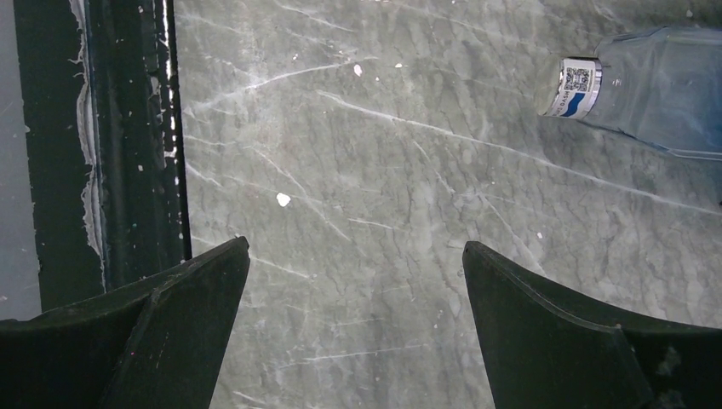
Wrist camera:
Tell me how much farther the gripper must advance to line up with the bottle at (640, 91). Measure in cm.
7.3
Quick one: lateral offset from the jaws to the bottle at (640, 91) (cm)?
13.7 right
